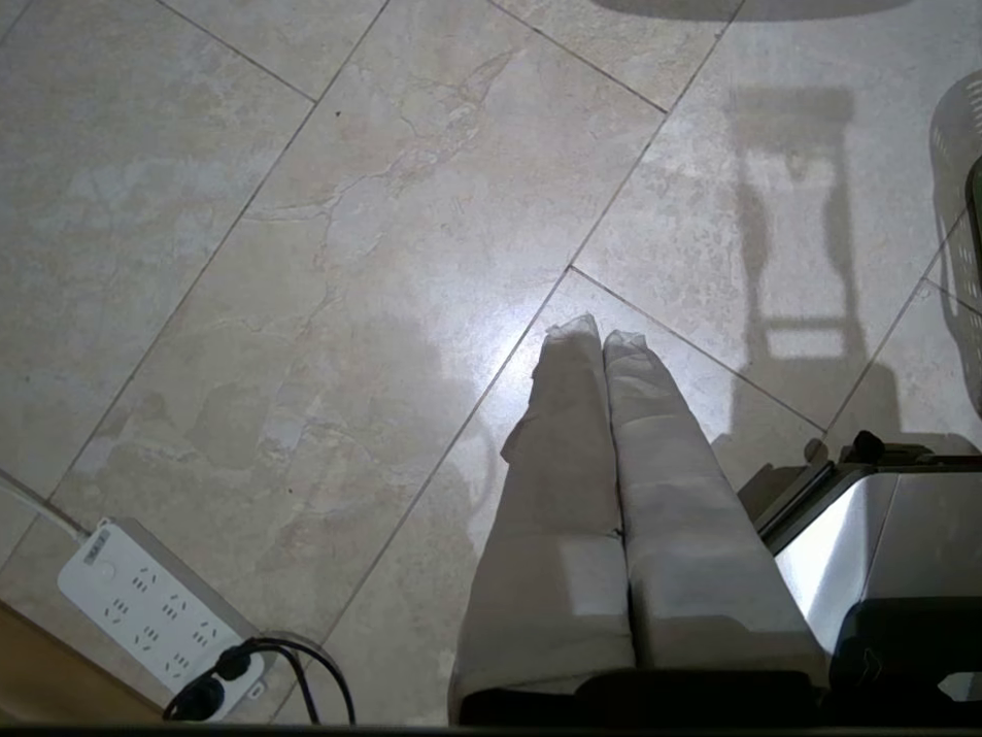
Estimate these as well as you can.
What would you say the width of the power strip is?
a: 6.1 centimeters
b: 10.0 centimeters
b: 10.0 centimeters
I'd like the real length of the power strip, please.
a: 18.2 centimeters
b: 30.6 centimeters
a: 18.2 centimeters
